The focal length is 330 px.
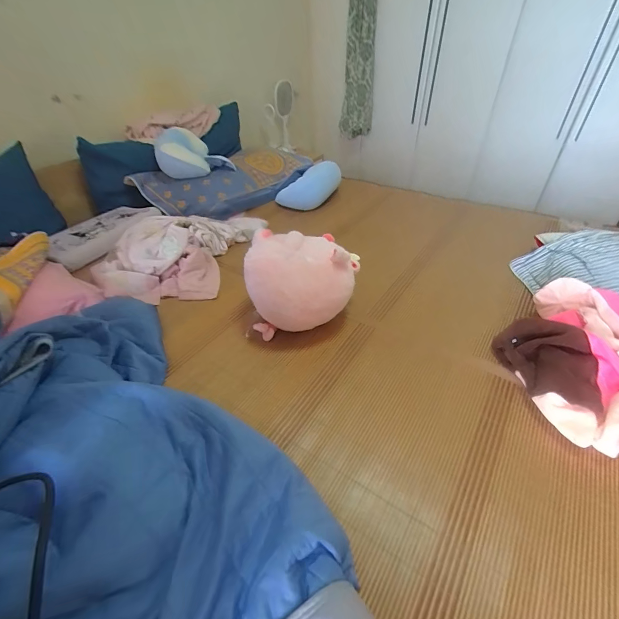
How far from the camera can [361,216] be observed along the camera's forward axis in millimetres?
1254

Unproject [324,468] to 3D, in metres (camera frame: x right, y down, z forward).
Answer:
(0.027, 0.282, 0.583)

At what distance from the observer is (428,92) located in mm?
2099

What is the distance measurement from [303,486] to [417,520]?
18.7 cm

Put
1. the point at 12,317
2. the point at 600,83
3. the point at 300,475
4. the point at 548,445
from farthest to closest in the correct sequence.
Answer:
the point at 600,83 > the point at 12,317 > the point at 548,445 > the point at 300,475

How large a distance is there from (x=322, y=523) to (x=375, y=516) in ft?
0.349

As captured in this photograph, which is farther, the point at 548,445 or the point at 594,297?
the point at 594,297

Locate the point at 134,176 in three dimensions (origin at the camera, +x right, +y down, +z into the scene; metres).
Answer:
(-0.703, -0.536, 1.320)

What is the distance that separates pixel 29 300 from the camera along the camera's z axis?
0.861 metres

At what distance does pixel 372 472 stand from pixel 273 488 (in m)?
0.178

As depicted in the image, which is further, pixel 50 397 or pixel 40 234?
pixel 40 234

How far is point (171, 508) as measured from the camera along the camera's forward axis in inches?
19.28

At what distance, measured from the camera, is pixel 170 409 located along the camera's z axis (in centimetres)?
61.4

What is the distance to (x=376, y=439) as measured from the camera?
0.623 metres

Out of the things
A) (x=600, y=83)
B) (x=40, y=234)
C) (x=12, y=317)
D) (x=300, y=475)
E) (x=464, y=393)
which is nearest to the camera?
(x=300, y=475)

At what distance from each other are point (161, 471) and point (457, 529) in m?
0.470

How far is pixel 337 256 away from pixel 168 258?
54.6 centimetres

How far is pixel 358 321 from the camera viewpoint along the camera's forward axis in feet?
2.741

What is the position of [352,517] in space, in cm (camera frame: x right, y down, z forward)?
(6.9, 33.0, 52.1)

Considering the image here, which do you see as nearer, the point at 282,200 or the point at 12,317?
the point at 12,317

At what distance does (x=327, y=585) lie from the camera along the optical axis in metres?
0.414

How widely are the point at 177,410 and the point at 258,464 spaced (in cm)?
19.3

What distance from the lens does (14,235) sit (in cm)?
100.3
